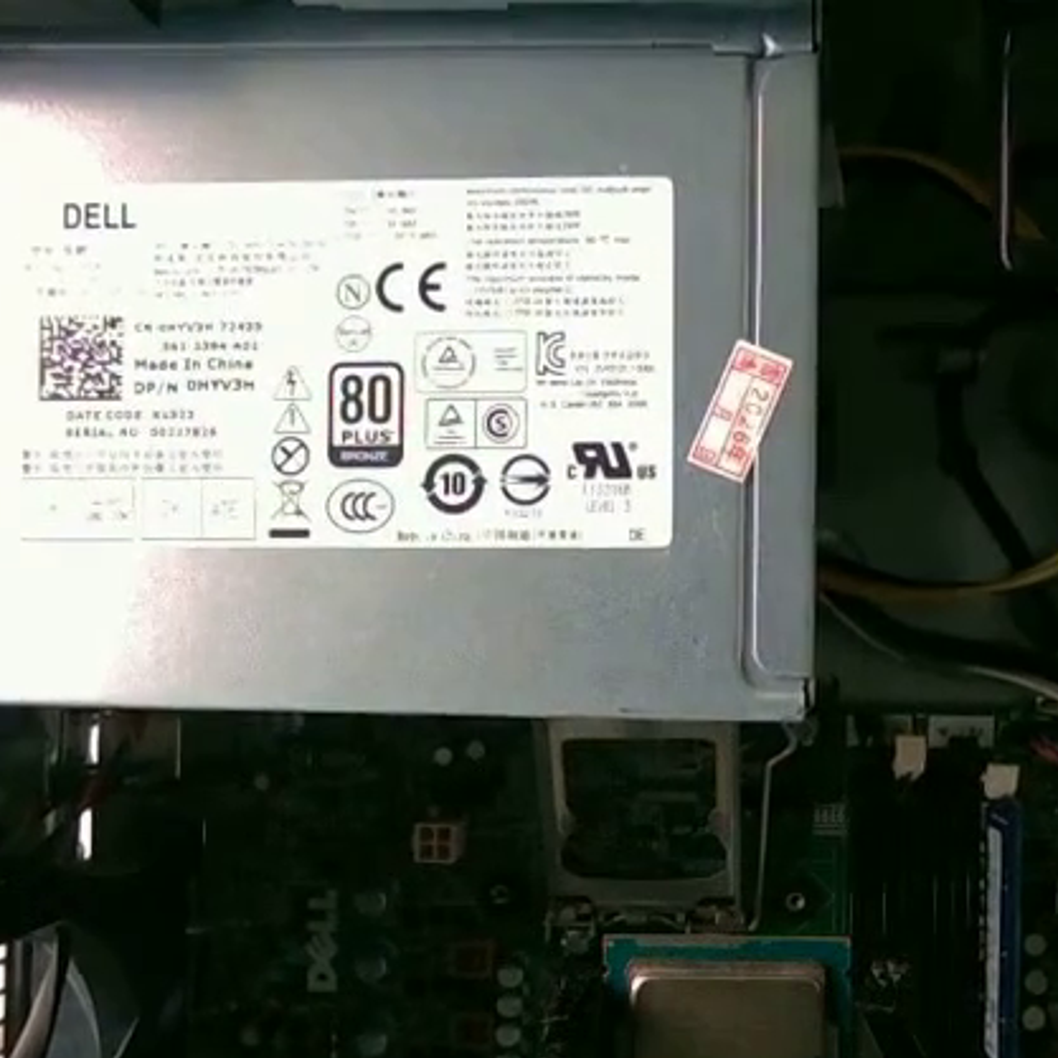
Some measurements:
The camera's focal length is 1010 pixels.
Query: will need to grip the white label at [295, 366], how wide is it
Result: 42 millimetres
Query: How much distance separates the camera from the white label at [295, 366]?
Result: 116 millimetres
Query: What is the real-world size of the white label at [295, 366] at its longest?
Result: 75 millimetres
